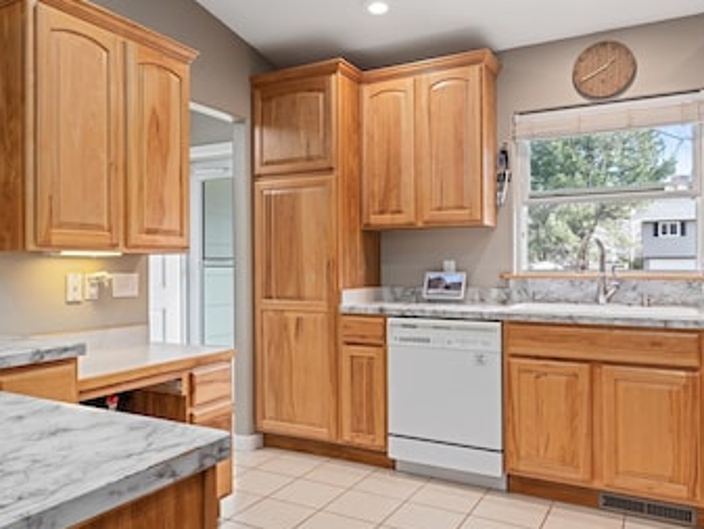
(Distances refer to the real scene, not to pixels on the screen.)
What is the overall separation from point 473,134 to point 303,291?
1.32 metres

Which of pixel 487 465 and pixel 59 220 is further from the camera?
pixel 487 465

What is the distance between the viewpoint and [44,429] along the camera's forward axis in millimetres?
942

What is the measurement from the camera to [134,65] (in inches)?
108

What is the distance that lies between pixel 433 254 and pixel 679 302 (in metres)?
1.36

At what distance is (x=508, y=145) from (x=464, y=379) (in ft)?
4.77

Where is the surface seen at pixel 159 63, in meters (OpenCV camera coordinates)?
(-0.90, -0.94, 2.90)

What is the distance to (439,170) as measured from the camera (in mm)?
3733

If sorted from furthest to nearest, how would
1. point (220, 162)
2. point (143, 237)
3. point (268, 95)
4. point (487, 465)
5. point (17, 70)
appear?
point (220, 162)
point (268, 95)
point (487, 465)
point (143, 237)
point (17, 70)

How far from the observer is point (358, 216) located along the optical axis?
155 inches

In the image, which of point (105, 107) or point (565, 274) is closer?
point (105, 107)

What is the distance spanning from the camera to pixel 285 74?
3.85m

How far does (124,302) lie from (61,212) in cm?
79

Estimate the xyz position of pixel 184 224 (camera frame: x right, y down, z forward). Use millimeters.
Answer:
(-822, -196, 3048)

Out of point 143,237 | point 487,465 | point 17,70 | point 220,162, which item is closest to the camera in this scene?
point 17,70

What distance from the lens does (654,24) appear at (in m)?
3.56

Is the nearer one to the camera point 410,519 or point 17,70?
point 17,70

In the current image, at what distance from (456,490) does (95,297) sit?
2.06 m

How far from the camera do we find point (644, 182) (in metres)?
3.67

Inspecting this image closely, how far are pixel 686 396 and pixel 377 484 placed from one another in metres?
1.53

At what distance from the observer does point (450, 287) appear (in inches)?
154

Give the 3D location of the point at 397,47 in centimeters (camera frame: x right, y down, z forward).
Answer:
(27, -134, 396)

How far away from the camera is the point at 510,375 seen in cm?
327
